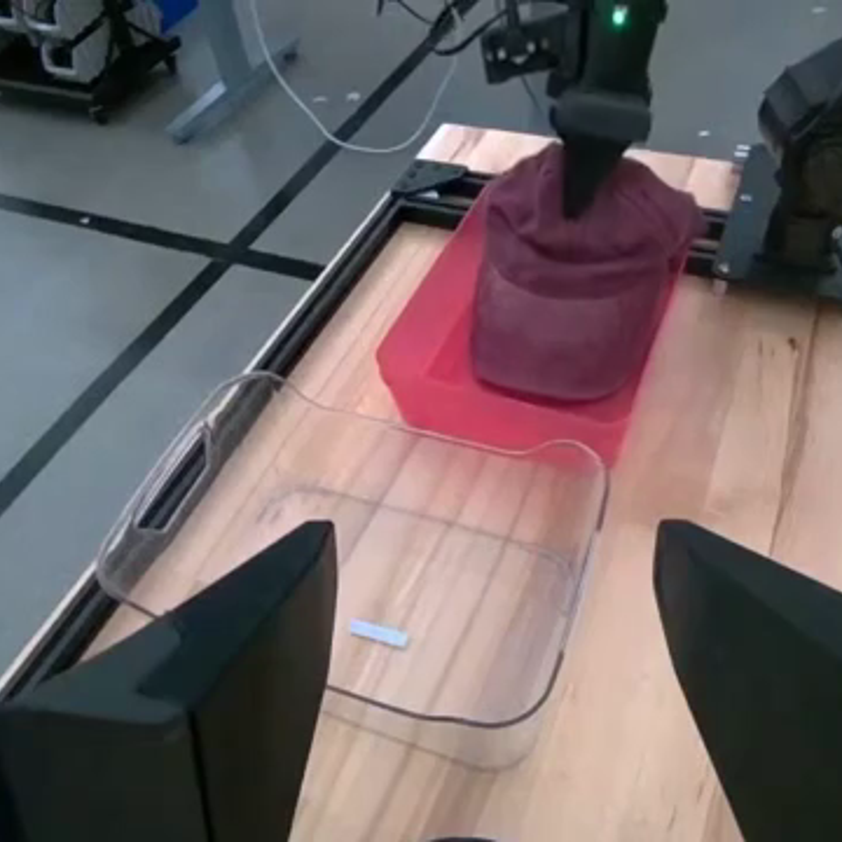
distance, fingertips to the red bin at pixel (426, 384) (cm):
43
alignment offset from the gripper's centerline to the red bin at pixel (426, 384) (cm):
2 to the left; 10 down
